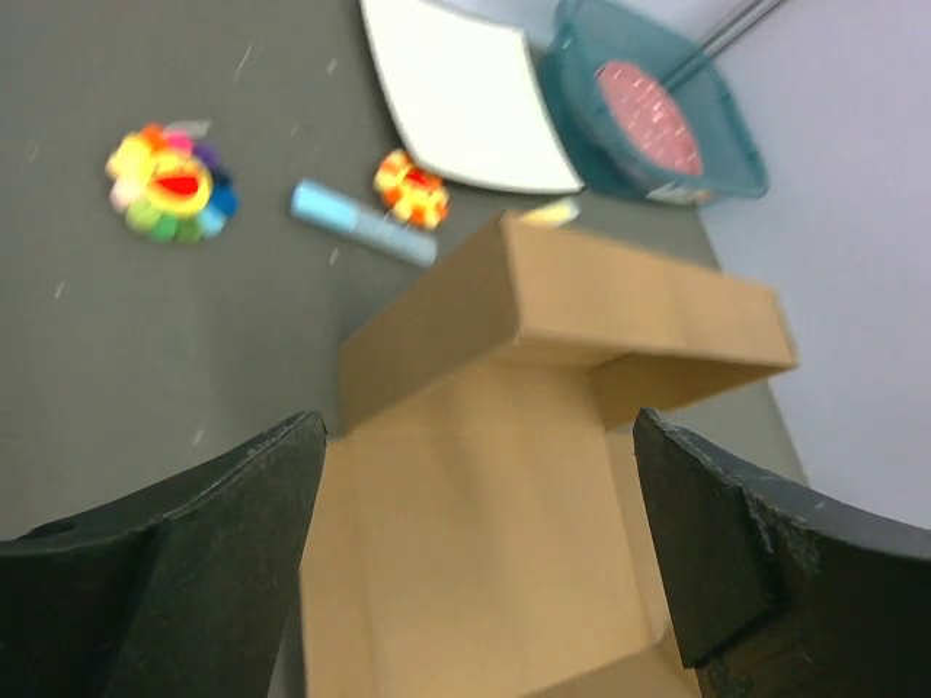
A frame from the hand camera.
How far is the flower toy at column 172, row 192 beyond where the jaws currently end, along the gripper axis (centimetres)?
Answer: 21 centimetres.
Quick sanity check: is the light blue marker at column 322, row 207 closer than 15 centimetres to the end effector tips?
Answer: No.
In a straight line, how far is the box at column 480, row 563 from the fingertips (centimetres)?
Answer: 28 centimetres.
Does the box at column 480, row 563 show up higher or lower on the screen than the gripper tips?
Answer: Lower.
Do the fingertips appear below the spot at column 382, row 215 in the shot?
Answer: Yes.
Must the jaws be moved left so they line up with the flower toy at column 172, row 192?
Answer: Yes.
